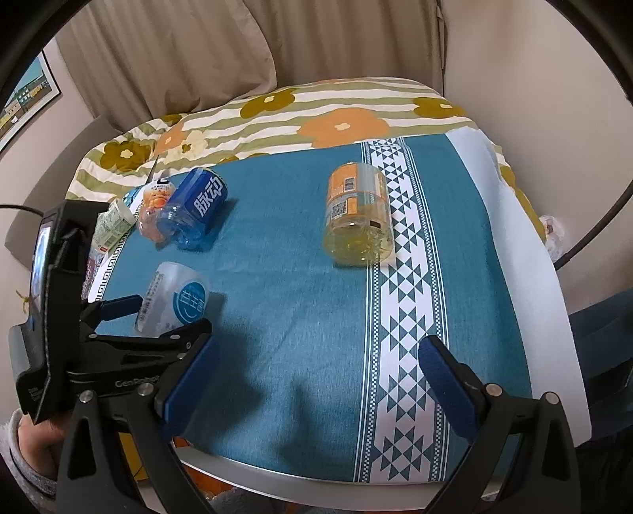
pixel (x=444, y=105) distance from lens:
68.0 centimeters.
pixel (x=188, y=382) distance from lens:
7.5 centimeters.
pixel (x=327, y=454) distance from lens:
14.5 centimeters.
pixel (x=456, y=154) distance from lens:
28.1 centimeters.
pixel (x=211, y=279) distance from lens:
24.6 centimeters.
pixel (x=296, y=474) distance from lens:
13.8 centimeters.
